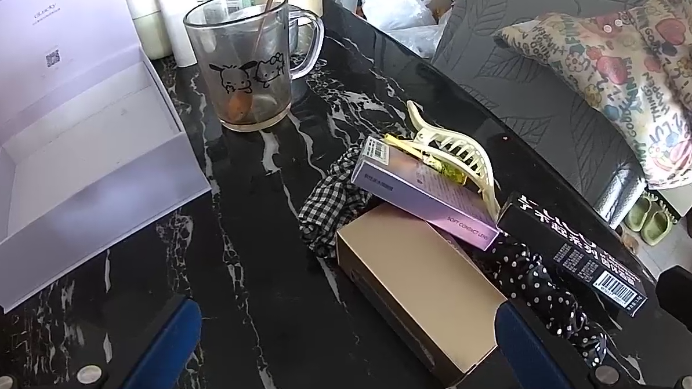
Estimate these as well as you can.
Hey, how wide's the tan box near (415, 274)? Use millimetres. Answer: ~53 millimetres
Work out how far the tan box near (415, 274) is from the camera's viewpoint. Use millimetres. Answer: ~170 millimetres
